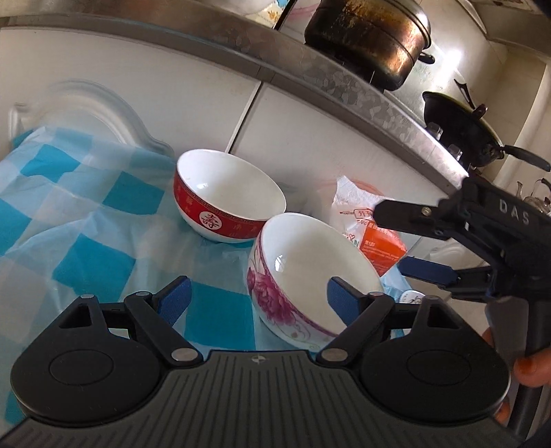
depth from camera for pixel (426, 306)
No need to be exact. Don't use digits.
Seventy-eight millimetres
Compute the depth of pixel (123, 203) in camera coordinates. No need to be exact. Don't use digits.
Two hundred eight millimetres
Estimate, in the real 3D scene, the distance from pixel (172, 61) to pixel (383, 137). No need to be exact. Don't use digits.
Two hundred fifty-five millimetres
